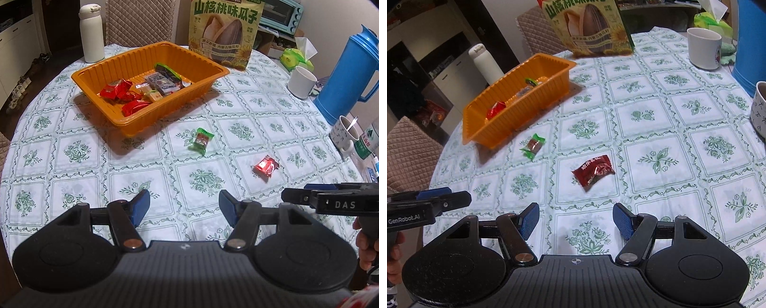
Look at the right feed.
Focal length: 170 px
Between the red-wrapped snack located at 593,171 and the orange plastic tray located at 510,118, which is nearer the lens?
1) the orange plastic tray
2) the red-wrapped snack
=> 2) the red-wrapped snack
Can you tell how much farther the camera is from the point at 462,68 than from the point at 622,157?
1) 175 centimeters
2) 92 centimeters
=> 1) 175 centimeters
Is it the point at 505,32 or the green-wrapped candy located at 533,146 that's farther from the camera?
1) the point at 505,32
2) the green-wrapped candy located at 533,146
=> 1) the point at 505,32
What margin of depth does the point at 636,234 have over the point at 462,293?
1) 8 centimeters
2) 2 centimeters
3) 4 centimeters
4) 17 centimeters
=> 3) 4 centimeters
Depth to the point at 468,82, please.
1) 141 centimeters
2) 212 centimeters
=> 2) 212 centimeters
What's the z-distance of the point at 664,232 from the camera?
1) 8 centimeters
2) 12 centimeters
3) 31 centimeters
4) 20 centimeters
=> 1) 8 centimeters
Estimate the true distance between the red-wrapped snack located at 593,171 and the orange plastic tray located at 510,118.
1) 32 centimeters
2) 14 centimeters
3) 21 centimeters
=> 3) 21 centimeters
